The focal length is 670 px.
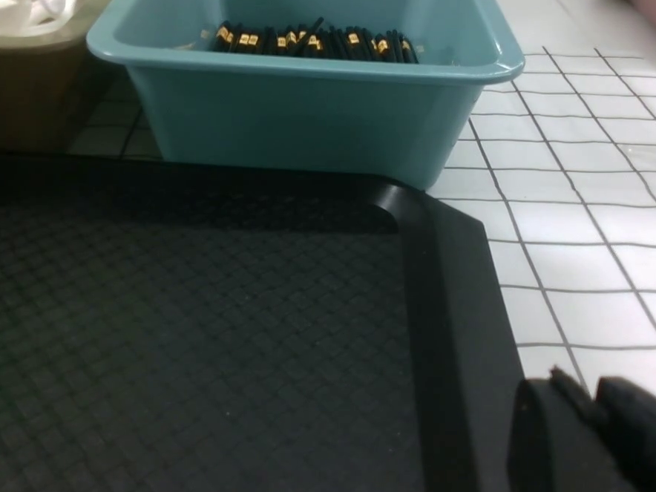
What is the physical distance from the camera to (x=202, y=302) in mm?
327

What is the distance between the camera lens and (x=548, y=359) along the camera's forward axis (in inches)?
12.33

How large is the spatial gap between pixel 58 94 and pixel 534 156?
301 mm

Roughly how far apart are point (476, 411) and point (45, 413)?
17.0cm

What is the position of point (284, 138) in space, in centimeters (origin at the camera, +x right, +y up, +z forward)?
(-2.5, 6.2, 38.8)

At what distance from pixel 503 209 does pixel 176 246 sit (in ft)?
0.632

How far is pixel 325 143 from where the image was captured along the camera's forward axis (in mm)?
390

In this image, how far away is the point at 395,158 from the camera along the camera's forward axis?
39.5 centimetres

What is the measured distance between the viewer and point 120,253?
35.4 centimetres

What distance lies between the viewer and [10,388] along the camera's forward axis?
281 mm

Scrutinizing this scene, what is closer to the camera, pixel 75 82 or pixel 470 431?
pixel 470 431

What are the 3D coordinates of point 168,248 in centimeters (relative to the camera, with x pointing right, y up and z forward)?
(-8.5, -0.2, 35.9)

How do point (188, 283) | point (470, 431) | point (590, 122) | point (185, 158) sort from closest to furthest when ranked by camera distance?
1. point (470, 431)
2. point (188, 283)
3. point (185, 158)
4. point (590, 122)

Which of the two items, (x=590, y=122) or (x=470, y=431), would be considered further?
(x=590, y=122)

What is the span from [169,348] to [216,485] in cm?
7.5

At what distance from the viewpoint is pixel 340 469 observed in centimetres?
25.7

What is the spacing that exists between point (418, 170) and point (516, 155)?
8.9cm

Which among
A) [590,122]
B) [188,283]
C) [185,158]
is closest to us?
[188,283]

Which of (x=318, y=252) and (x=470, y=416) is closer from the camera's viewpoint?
(x=470, y=416)

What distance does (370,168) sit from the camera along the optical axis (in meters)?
0.405

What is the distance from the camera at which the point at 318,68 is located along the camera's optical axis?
0.335 m

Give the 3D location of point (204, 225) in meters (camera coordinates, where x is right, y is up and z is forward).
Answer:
(-0.069, 0.011, 0.376)

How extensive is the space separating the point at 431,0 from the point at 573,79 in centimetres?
13.2
